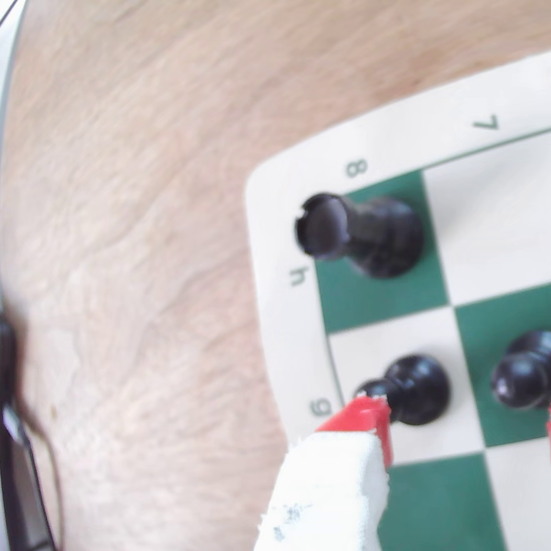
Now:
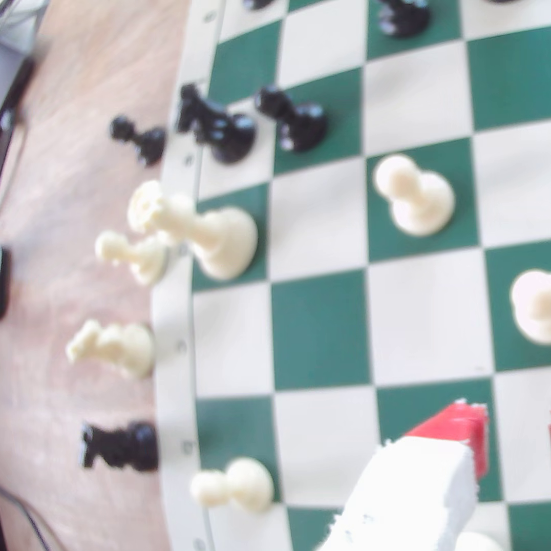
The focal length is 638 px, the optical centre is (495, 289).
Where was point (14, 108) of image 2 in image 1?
[12, 394]
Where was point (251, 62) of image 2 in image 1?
[449, 523]
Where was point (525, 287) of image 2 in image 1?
out of view
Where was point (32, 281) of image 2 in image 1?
out of view
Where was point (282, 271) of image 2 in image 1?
out of view
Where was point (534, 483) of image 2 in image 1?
out of view
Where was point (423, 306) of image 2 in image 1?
out of view
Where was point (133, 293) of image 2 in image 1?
out of view
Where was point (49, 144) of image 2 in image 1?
[105, 501]
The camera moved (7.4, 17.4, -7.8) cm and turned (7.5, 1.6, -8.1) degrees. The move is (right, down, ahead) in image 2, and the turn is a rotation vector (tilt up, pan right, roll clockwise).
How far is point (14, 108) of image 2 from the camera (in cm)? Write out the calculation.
Same point in image 1: (12, 394)
Lens distortion: too large to triangulate
Estimated depth ~ 28.8 cm
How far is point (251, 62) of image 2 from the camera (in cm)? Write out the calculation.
Same point in image 1: (449, 523)
Lens distortion: too large to triangulate
Estimated depth ~ 22.8 cm
